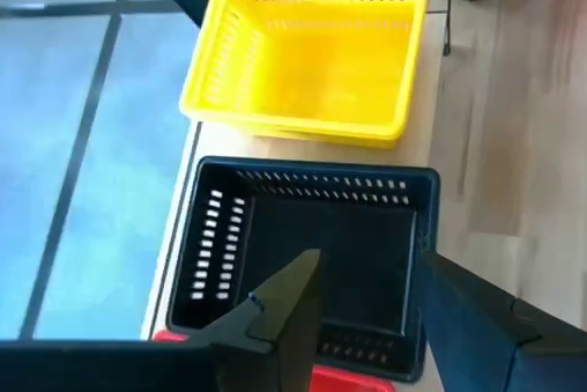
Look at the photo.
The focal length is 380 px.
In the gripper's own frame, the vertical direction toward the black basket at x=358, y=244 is down.
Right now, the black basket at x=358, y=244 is 19 centimetres from the gripper tips.
